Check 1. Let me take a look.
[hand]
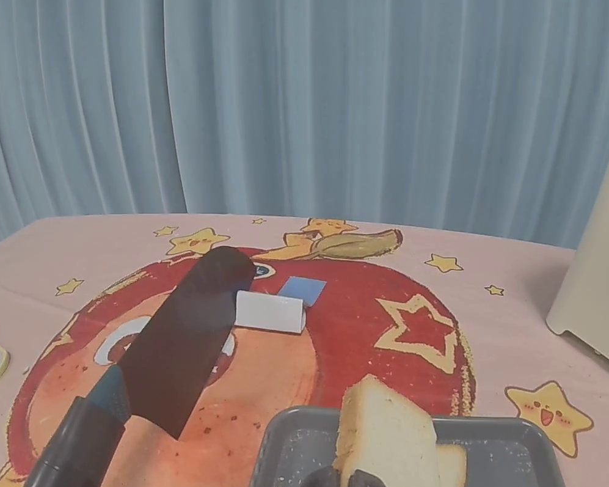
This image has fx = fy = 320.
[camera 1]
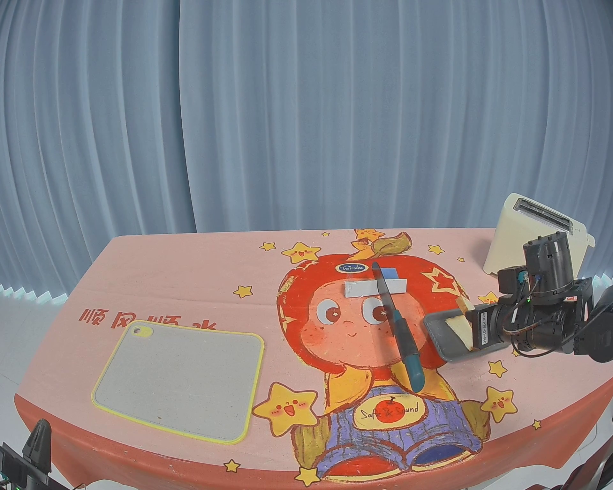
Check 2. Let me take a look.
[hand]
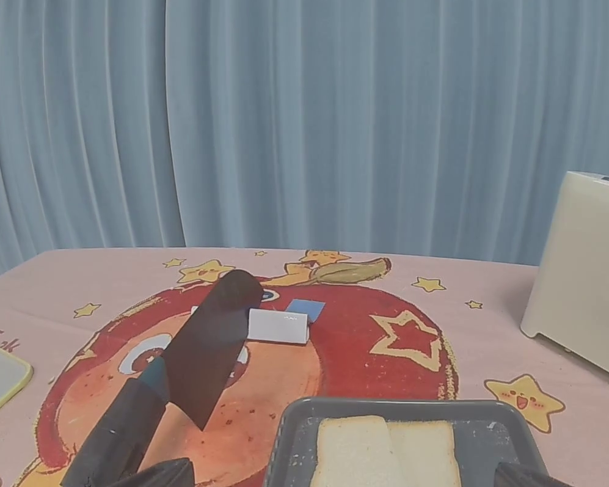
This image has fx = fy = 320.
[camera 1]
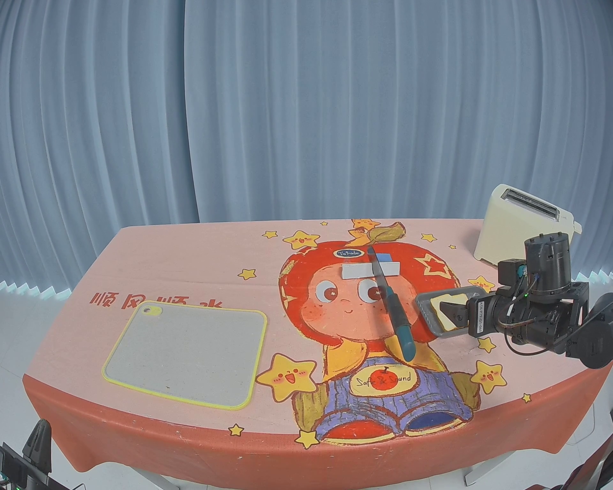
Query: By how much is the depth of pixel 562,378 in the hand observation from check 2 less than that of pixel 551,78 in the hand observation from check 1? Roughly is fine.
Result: 461 millimetres
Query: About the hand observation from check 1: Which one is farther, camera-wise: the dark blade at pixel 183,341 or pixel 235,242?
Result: Pixel 235,242
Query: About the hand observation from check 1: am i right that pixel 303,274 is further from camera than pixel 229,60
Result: No
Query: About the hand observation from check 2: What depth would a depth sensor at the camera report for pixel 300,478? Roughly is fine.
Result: 142 millimetres
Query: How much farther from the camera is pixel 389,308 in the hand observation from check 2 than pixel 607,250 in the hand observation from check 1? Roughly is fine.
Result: 157 millimetres
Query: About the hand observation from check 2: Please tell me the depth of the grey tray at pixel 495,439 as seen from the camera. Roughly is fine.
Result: 149 millimetres
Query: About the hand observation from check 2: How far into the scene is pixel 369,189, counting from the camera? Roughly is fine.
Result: 948 millimetres
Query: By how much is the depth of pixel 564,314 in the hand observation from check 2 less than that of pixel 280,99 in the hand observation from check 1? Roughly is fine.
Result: 712 millimetres
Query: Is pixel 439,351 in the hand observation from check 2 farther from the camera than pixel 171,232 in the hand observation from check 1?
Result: No
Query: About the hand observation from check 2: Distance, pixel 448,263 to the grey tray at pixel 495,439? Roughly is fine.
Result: 315 millimetres
